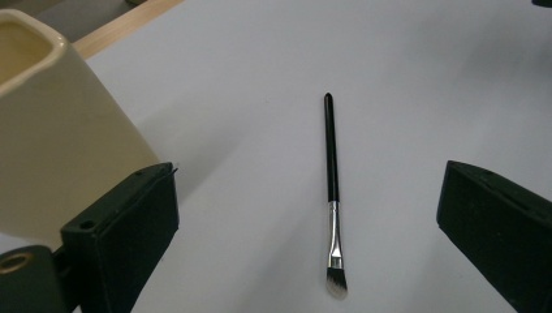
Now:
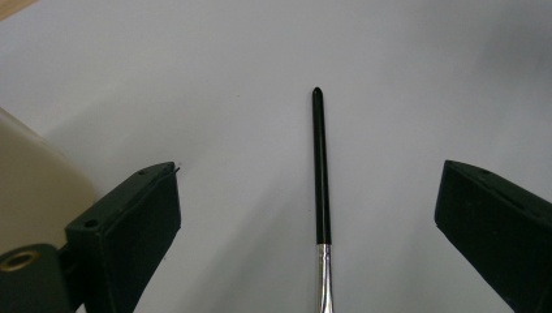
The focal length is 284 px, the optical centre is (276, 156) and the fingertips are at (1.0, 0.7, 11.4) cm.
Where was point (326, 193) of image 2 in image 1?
[335, 168]
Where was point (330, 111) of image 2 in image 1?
[339, 113]
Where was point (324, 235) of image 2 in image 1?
[334, 196]
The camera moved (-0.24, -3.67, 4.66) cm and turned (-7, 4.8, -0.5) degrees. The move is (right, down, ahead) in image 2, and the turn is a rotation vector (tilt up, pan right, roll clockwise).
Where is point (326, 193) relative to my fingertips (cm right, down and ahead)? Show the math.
Same point in image 1: (335, 168)
Lens distortion: small
Without the rotation = (335, 168) rotated by (7, -4.8, 0.5) degrees = (311, 134)
Shift in y = 134 - 193 = -59 px
Pixels from centre = 134 - 156 = -22 px
Depth = (focal length × move down - pixels from centre × move ahead) / shift = (284 × (-3.67) - (-22) × 4.66) / (-59) = (-1042.28 - (-102.52)) / (-59) = -939.76 / (-59) = 15.9 cm
Right of the camera = (x - centre x) × depth / focal length = (326 - 276) × 15.9 / 284 = 2.8 cm
Down from the camera = (y - centre y) × depth / focal length = (193 - 156) × 15.9 / 284 = 2.1 cm
Offset = (right, down, depth) - fingertips = (2.8, 2.1, 15.9) - (1.0, 0.7, 11.4) = (1.8, 1.4, 4.5) cm
Between the fingers? no
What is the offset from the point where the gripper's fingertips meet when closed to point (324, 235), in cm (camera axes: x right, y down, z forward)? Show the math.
Same point in image 1: (334, 196)
Lens distortion: small
Without the rotation = (334, 196) rotated by (7, -4.8, 0.5) degrees = (309, 161)
Shift in y = 161 - 235 = -74 px
Pixels from centre = 161 - 156 = 5 px
Depth = (focal length × move down - pixels from centre × move ahead) / shift = (284 × (-3.67) - 5 × 4.66) / (-74) = (-1042.28 - 23.3) / (-74) = -1065.58 / (-74) = 14.4 cm
Right of the camera = (x - centre x) × depth / focal length = (324 - 276) × 14.4 / 284 = 2.4 cm
Down from the camera = (y - centre y) × depth / focal length = (235 - 156) × 14.4 / 284 = 4.0 cm
Offset = (right, down, depth) - fingertips = (2.4, 4.0, 14.4) - (1.0, 0.7, 11.4) = (1.4, 3.3, 3.0) cm
Between the fingers? no
